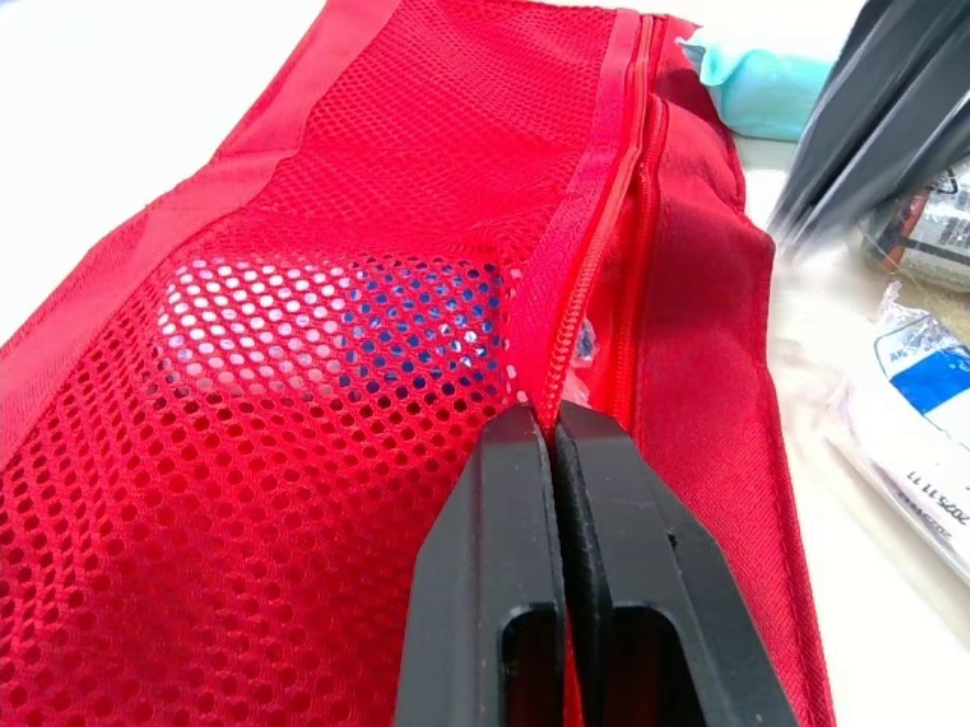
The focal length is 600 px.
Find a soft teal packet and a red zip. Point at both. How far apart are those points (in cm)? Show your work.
Soft teal packet: pixel (766, 82), depth ≈ 19.1 cm
Red zip: pixel (581, 280), depth ≈ 12.3 cm
Offset in the image plane ≈ 10.3 cm
Depth offset = 19.1 - 12.3 = 6.8 cm
Straight-line distance = sqrt(offset in the image plane^2 + depth offset^2) = sqrt(10.3^2 + 6.8^2) = 12.3 cm
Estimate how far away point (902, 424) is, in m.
0.134
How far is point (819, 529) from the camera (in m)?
0.124
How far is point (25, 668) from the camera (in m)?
0.082
